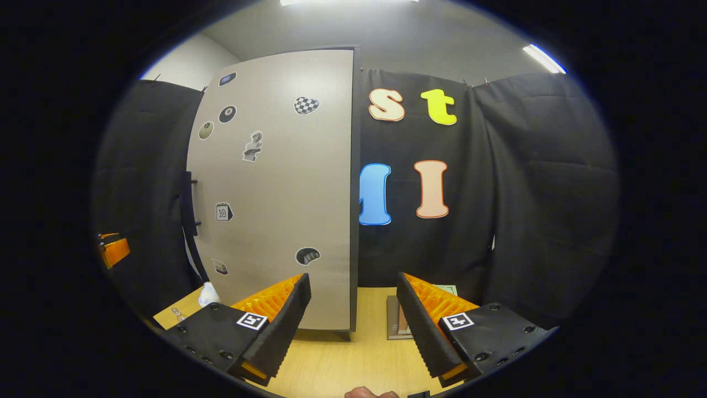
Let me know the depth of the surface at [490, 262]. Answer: ~62.2 cm
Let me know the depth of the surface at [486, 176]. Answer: ~70.4 cm
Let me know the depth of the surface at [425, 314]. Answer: ~7.6 cm
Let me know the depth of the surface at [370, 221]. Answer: ~85.9 cm
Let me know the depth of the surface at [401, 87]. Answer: ~79.5 cm
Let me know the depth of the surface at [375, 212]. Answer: ~85.6 cm
